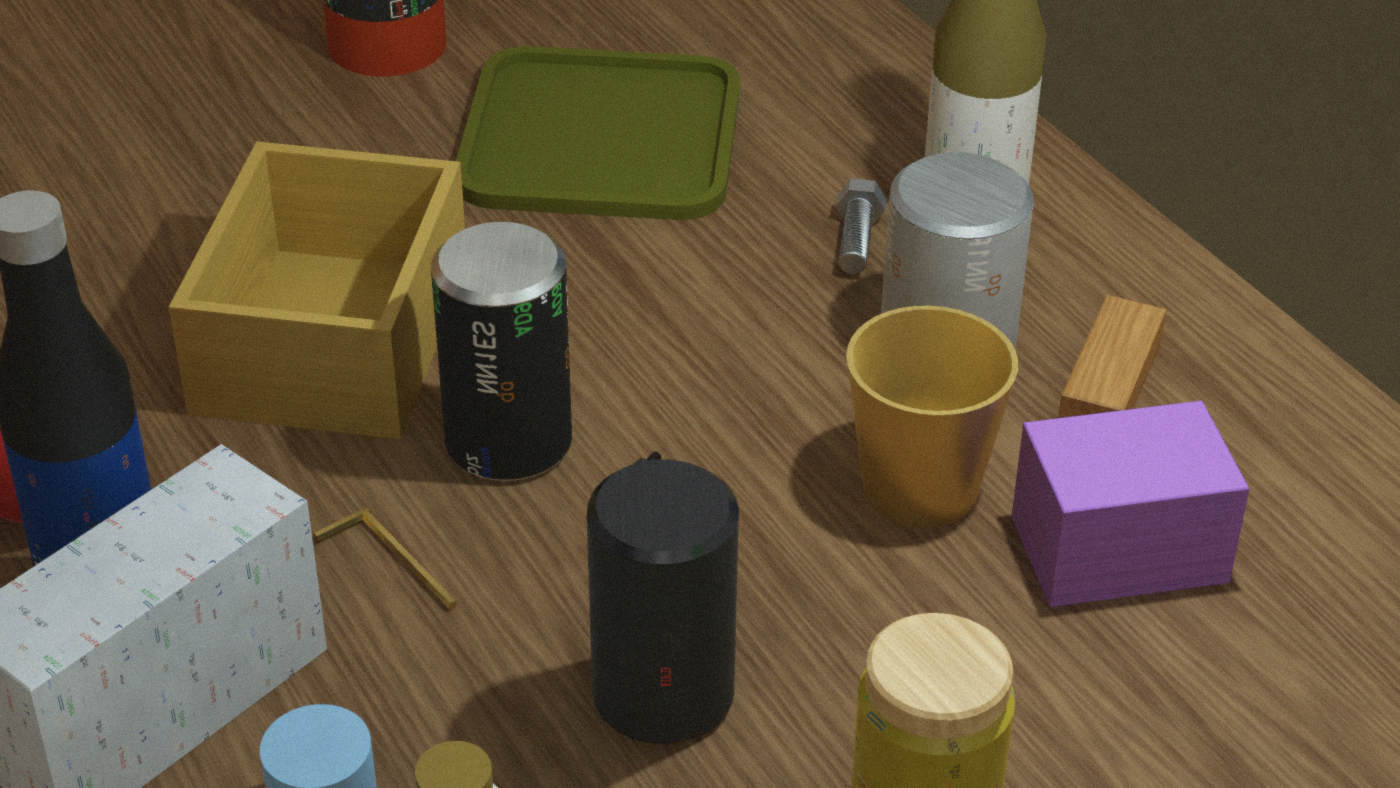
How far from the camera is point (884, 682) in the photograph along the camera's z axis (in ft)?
3.174

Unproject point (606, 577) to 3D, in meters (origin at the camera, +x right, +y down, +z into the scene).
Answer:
(-0.040, 0.079, 1.037)

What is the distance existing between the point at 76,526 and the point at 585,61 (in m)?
0.549

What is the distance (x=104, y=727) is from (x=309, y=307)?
1.170ft

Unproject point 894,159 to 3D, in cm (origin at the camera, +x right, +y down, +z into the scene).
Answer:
(11.8, -14.2, 145.1)

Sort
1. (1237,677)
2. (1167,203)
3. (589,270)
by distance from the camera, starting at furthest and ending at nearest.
(1167,203), (589,270), (1237,677)

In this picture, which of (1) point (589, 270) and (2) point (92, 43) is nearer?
(1) point (589, 270)

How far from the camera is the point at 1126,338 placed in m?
1.283

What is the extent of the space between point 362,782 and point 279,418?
280 millimetres

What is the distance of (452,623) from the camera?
115.3 centimetres

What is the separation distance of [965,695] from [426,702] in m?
0.279

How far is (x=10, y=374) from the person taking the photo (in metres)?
1.050

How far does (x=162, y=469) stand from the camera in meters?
1.235

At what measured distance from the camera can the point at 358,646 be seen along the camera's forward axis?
3.744 feet

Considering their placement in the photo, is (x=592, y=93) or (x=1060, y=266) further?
(x=592, y=93)

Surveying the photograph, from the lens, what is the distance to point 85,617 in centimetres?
101.9

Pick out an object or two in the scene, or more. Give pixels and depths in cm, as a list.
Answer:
- box (1128, 503): 112.8 cm

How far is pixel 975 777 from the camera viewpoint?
979 mm
